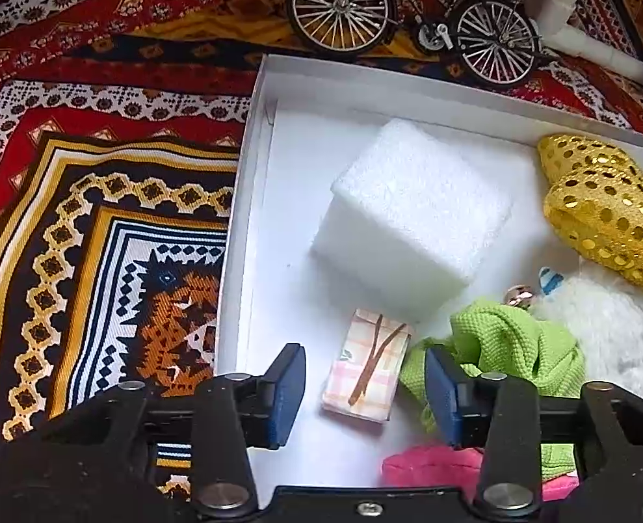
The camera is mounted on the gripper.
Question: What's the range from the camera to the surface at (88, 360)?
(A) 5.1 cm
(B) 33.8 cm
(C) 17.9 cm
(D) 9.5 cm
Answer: C

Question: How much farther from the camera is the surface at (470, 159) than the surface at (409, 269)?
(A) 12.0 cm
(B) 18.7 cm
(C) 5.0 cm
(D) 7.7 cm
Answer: D

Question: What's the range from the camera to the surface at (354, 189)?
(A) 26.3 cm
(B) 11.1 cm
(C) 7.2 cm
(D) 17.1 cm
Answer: D

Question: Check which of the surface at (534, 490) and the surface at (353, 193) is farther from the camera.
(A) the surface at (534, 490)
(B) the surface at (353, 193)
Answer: B

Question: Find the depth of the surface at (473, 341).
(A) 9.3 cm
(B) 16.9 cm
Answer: B

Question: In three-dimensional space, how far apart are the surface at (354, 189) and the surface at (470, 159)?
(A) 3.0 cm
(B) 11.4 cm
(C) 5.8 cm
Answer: B

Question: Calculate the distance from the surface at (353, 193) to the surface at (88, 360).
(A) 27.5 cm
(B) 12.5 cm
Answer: B

